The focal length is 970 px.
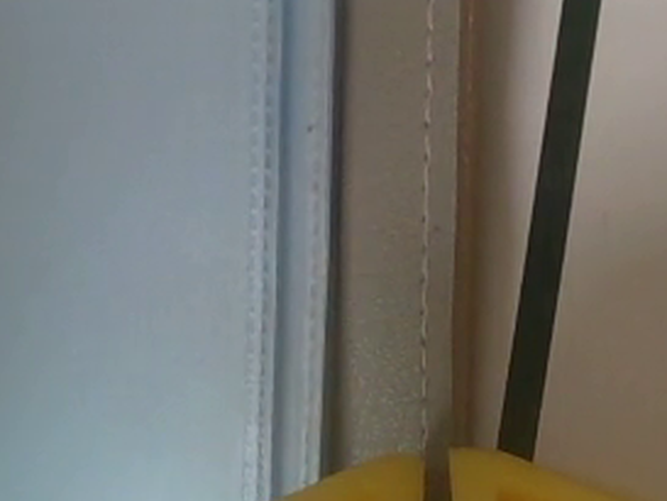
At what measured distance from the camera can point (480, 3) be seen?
0.306 feet

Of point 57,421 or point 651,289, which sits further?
point 57,421

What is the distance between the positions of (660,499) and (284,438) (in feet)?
0.118

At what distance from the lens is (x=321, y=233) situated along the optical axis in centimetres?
9.5

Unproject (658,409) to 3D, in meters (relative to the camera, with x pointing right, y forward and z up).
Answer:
(0.029, 0.086, -0.014)

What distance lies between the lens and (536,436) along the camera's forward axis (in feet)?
0.305

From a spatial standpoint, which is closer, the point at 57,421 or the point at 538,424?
the point at 538,424

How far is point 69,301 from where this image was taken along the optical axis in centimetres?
11.3

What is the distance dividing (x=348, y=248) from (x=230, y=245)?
0.013m

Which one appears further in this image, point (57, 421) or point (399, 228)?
point (57, 421)

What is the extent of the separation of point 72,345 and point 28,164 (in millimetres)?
22

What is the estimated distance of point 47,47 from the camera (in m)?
0.114

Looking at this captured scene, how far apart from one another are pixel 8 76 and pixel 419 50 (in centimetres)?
5.5

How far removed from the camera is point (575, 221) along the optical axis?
9.0 cm

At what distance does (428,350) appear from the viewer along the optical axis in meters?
0.092

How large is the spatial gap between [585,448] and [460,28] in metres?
0.041

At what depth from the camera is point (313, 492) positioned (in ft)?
0.276

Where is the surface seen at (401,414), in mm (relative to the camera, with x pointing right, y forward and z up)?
(7, 93, -15)

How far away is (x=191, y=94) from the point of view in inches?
3.98

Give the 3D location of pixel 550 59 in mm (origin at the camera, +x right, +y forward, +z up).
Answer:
(21, 91, 18)
